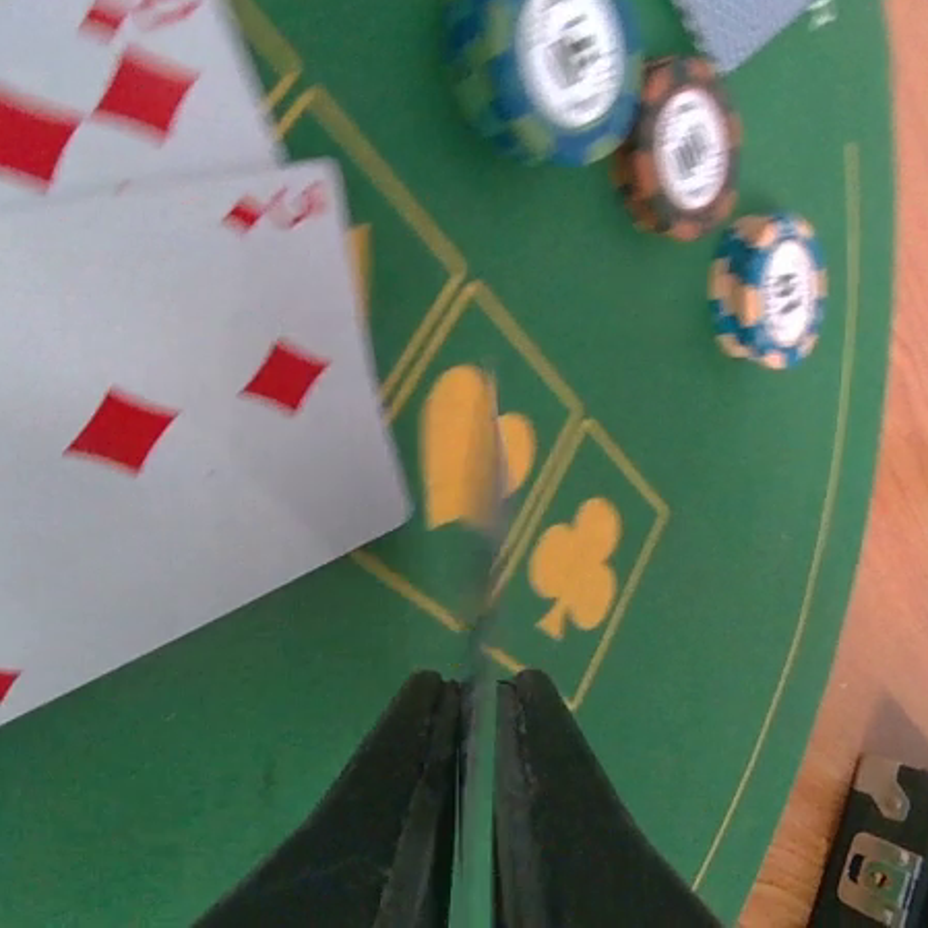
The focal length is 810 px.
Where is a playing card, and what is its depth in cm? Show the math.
Pixel: (100, 422)
Edges: (45, 203), (118, 664)
Size in the image = sqrt((118 - 45)^2 + (664 - 203)^2) = 467 px
Actual size: about 6.3 cm
Depth = focal length * actual size / size in the image = 810 * 6.3 / 467 = 10.9 cm
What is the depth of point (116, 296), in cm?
10.8
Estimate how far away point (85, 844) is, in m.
0.11
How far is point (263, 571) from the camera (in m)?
0.13
